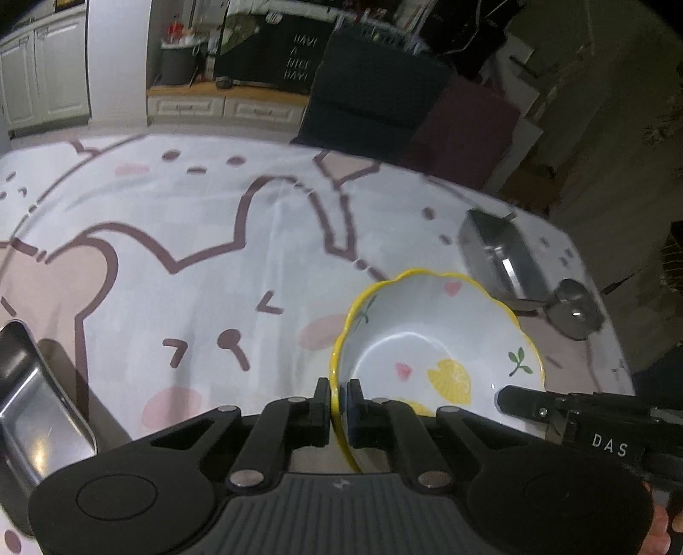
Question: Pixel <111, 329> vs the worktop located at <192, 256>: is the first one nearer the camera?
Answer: Yes

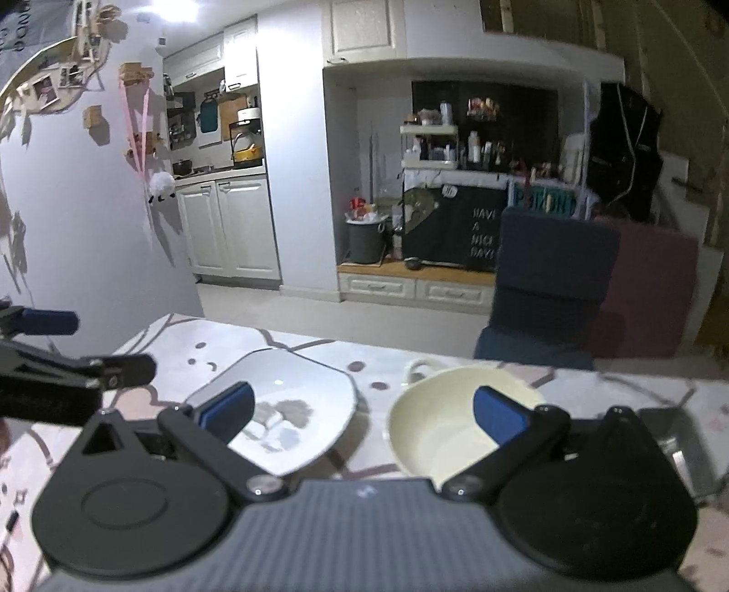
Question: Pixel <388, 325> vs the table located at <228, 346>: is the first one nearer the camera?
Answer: No

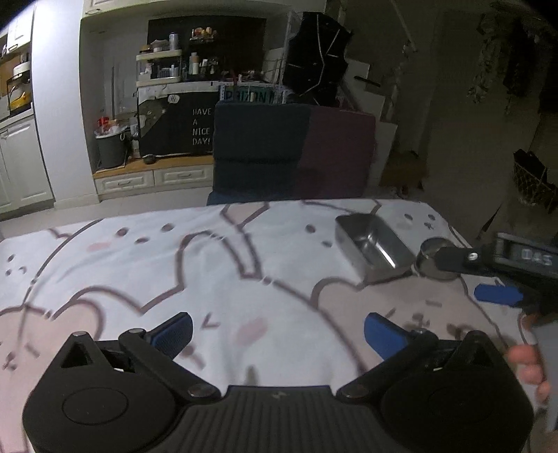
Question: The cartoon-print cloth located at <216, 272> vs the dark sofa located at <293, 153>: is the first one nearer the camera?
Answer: Yes

